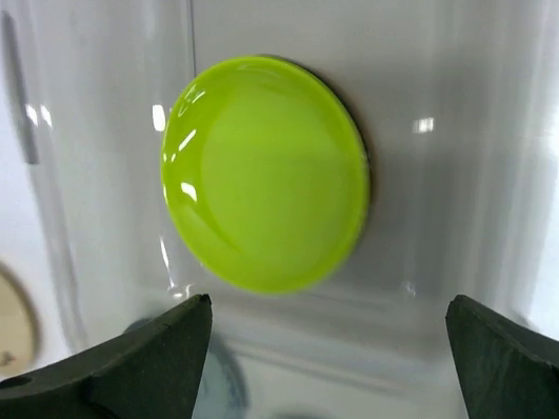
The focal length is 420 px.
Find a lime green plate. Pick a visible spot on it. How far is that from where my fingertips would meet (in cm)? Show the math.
Where the fingertips would meet: at (329, 303), depth ≈ 14.9 cm
Lime green plate: at (264, 174), depth ≈ 26.0 cm
Forward = object depth - fingertip depth = 26.0 - 14.9 = 11.1 cm
Right of the fingertips ≈ -4.3 cm
Down from the fingertips ≈ -6.5 cm
Distance = sqrt(forward^2 + right^2 + down^2) = sqrt(11.1^2 + (-4.3)^2 + (-6.5)^2) = 13.6 cm
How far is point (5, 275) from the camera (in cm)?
46.0
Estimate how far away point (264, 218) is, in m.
0.27
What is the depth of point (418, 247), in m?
0.28
